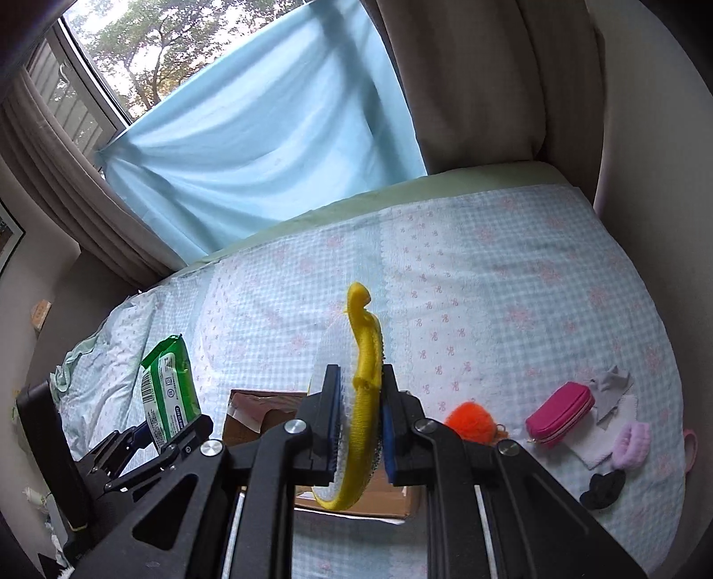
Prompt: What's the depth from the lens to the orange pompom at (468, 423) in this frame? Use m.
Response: approximately 0.305 m

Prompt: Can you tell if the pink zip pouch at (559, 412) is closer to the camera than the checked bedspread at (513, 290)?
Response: yes

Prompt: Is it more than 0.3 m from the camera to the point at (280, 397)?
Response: yes

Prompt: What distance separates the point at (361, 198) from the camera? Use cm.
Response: approximately 73.9 cm

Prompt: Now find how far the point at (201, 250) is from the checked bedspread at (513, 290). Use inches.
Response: approximately 54.2 in

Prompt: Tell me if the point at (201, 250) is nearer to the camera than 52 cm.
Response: no

